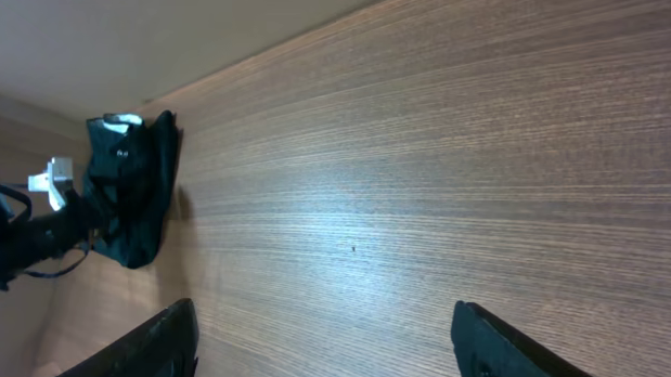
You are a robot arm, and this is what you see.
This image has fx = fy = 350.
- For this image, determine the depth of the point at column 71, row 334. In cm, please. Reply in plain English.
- Seen from the camera, the point at column 71, row 334 lies at a depth of 67.8 centimeters.
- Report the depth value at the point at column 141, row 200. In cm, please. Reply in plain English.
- The camera is separated from the point at column 141, row 200 by 55.2 centimeters.
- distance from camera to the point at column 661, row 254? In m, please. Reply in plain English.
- The point at column 661, row 254 is at a depth of 0.198 meters.
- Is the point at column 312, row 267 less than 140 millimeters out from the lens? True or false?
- false
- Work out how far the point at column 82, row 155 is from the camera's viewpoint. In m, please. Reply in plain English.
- The estimated depth of the point at column 82, row 155 from the camera is 0.888 meters.
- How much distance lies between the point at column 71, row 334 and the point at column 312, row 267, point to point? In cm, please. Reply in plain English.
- The 3D distance between the point at column 71, row 334 and the point at column 312, row 267 comes to 63.0 centimeters.
